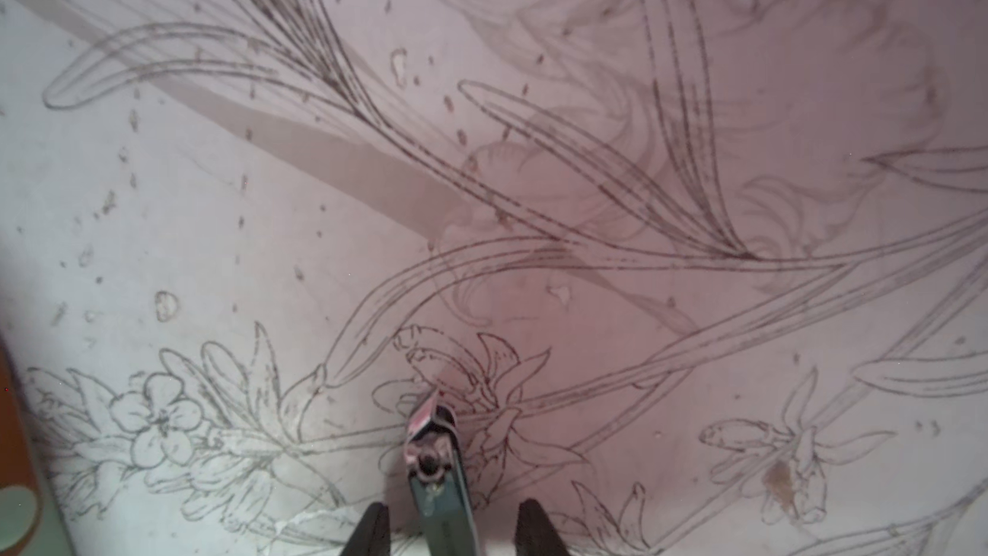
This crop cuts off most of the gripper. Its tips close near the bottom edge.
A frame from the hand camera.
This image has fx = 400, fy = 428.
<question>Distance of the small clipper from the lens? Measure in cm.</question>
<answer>9.0</answer>
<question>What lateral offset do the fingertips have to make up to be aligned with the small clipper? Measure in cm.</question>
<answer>0.2 to the left</answer>
